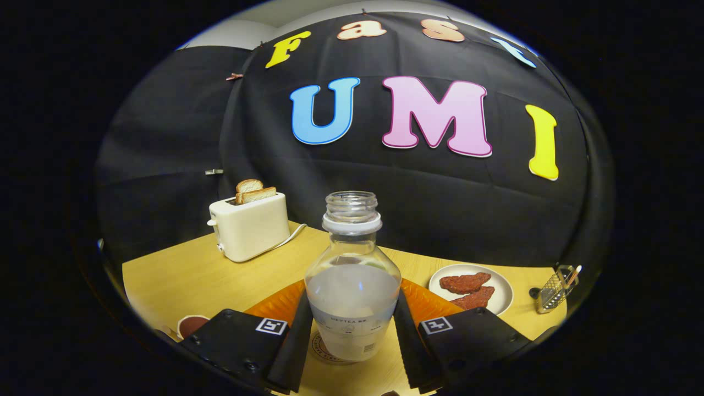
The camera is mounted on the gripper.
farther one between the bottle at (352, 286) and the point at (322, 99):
the point at (322, 99)
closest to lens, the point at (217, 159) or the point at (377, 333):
the point at (377, 333)
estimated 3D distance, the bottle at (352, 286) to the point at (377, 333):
59 millimeters
